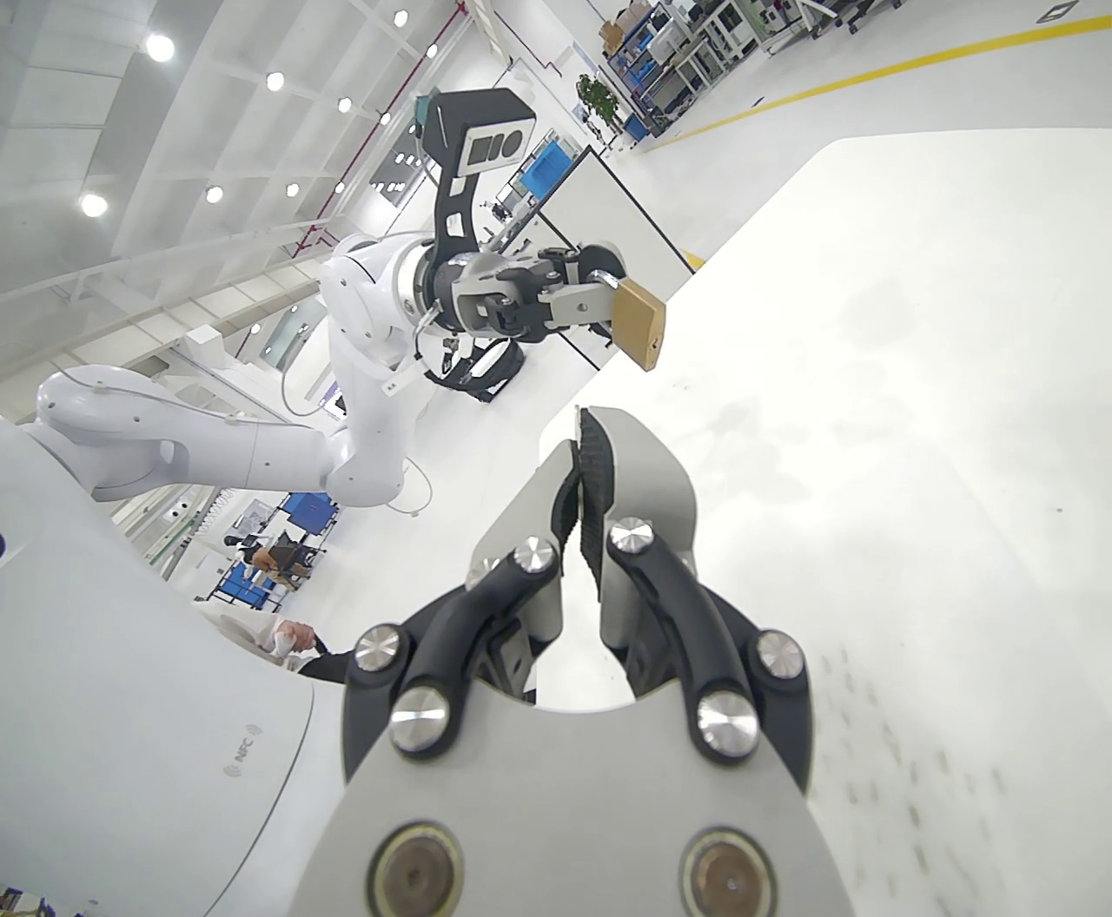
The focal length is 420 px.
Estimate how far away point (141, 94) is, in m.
2.74
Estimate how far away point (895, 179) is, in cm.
38.9
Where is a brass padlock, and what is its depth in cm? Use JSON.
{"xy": [638, 313], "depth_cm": 23.6}
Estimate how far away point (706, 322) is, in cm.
51.1
